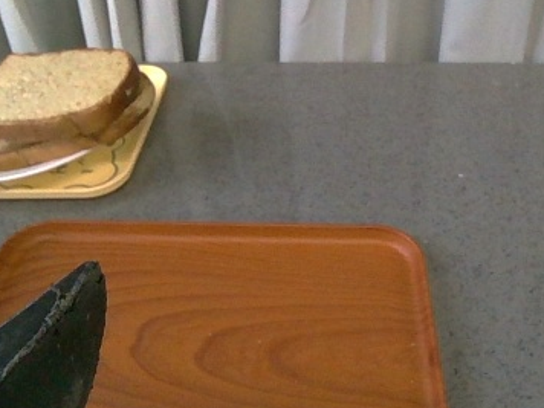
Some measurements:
**Teleop question: on the wrist feed, do I drive up or down to aim at the wooden tray @ <268, 373>?**
Down.

**Left/right offset of the wooden tray @ <268, 373> with respect to the end effector?**
3.2 cm to the left.

**How far must the jaws travel forward to reach the level of the wooden tray @ <268, 373>?**
Roughly 16.9 cm.

